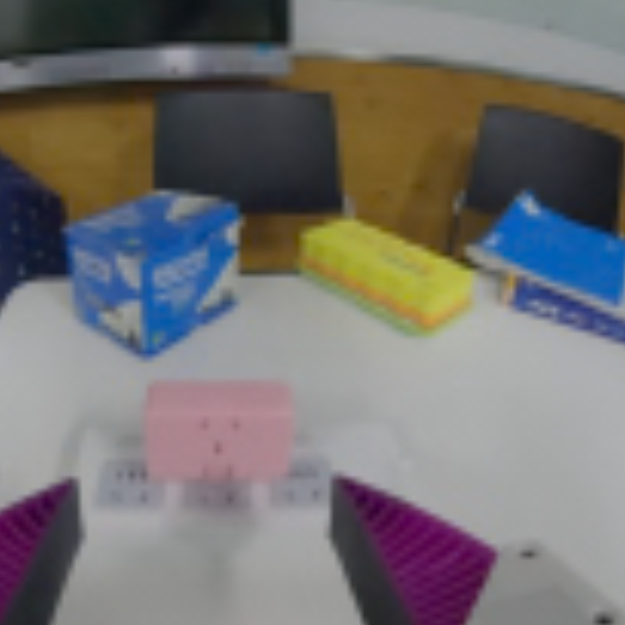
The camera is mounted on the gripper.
Query: How far away from the viewer does the spot at pixel (x=389, y=217) sit? Tell me briefly.
Result: 64.6 inches.
Query: Which one is deeper in the image, the spot at pixel (x=33, y=242) or the spot at pixel (x=499, y=309)? Tell me briefly.
Result: It's the spot at pixel (x=33, y=242).
Query: depth of the spot at pixel (x=88, y=143)
Tell me briefly.
Result: 52.2 inches.
Query: farther from camera: the spot at pixel (x=327, y=76) or the spot at pixel (x=303, y=315)? Tell me briefly.
Result: The spot at pixel (x=327, y=76).
Query: distance from camera to the spot at pixel (x=456, y=468)? Tell me briefly.
Result: Roughly 12.7 inches.
